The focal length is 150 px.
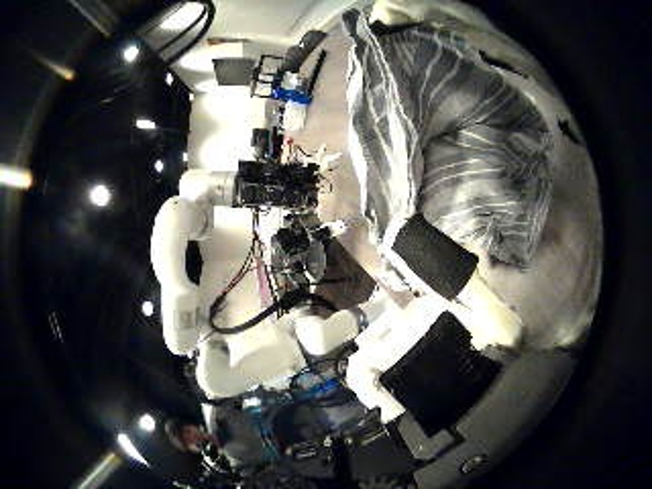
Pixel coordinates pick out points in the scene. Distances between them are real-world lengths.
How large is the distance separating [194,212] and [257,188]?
0.12 m

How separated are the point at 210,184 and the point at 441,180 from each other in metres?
0.41

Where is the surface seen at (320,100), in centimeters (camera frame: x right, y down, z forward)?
(0.2, -72.8, 62.0)

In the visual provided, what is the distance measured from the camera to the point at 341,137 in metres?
0.52

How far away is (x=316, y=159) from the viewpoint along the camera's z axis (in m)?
0.29

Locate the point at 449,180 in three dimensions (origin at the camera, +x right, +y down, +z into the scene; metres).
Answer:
(0.232, -0.109, 0.212)

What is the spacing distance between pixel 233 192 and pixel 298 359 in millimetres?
434

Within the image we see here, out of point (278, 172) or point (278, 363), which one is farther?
point (278, 363)

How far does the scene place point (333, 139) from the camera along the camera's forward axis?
1.865ft

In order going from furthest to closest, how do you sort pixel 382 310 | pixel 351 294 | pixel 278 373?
pixel 351 294 > pixel 382 310 > pixel 278 373

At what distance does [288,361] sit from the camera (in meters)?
0.34

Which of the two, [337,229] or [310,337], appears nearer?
[337,229]

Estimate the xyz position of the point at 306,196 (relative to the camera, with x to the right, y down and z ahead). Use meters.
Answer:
(-0.024, -0.078, 0.265)

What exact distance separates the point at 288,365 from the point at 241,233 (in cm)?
447.2

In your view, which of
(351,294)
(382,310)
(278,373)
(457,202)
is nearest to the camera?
(457,202)

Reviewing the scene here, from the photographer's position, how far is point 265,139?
11.862ft

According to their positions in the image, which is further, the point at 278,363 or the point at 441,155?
the point at 278,363

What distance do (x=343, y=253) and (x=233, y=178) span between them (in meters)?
1.77

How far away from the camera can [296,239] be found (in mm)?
283

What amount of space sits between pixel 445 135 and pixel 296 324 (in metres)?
0.58

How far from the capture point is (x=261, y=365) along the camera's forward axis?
0.31 m

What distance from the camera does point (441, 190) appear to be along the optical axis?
229 millimetres

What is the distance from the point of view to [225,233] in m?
3.98
